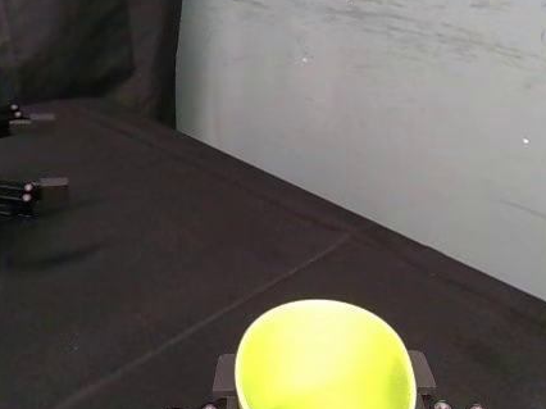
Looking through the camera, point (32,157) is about 62.8 cm away.
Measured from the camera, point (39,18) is 76.5 cm away.
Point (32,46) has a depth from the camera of 77.4 cm.
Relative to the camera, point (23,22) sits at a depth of 75.4 cm.
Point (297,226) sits 50.3 cm from the camera.
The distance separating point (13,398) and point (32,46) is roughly 62.3 cm.
